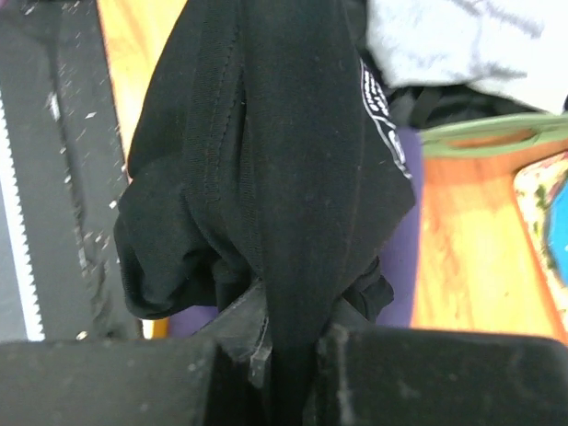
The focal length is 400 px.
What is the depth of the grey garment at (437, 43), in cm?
43.2
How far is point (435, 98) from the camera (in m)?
0.472
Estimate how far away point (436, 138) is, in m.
0.407
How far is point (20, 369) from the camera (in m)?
0.033
